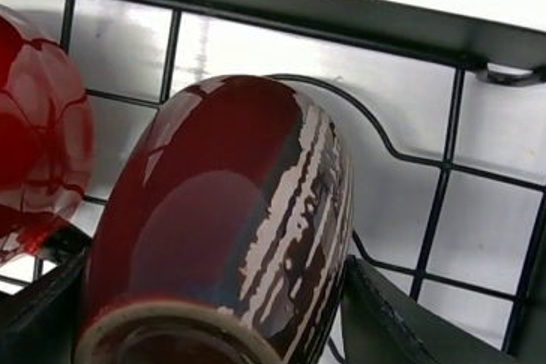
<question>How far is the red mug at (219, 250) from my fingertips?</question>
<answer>42 mm</answer>
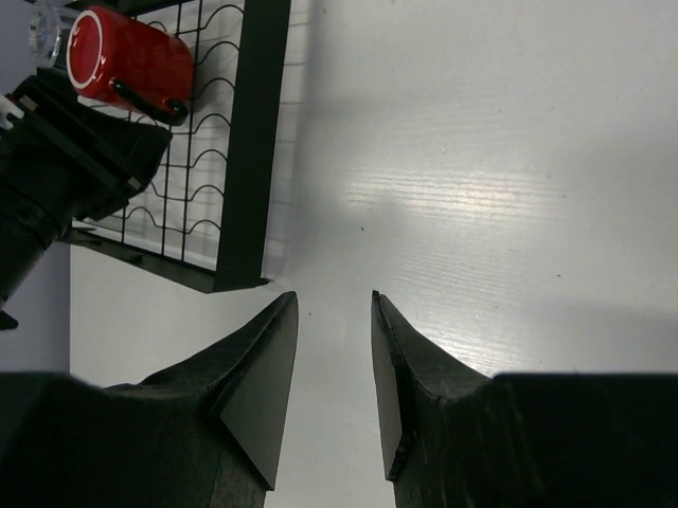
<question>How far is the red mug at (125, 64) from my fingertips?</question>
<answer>355 mm</answer>
